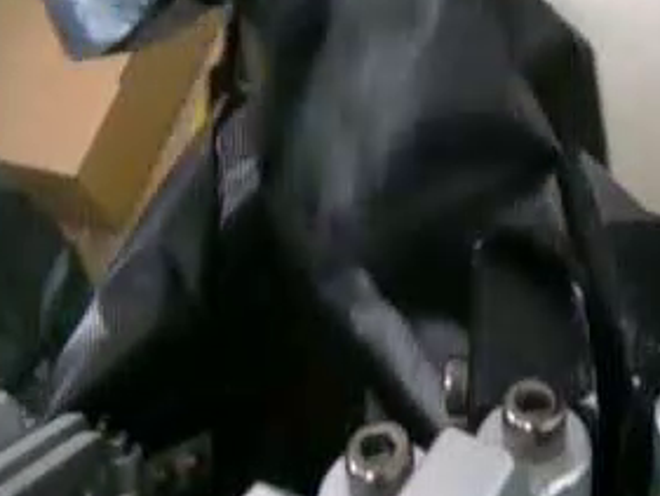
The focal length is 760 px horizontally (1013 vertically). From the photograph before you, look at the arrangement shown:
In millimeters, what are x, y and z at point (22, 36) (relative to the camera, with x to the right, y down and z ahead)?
(-246, -131, 676)

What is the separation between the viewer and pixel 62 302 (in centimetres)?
50.1

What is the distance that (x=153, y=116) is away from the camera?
2.135 feet

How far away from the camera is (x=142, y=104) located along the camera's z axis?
2.094ft

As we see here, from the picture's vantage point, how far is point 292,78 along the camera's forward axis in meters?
0.14

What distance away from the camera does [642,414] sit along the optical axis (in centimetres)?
8.8

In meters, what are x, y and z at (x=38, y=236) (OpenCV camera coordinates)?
(-0.169, -0.006, 0.493)

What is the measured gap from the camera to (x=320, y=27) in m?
0.14

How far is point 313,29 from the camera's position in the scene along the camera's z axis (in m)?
0.14

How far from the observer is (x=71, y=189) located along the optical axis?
60.4 centimetres

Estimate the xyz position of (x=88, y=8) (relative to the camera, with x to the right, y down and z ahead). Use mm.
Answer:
(-50, -38, 171)

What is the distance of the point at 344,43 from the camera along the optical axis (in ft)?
0.45

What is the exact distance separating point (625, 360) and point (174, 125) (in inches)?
23.89
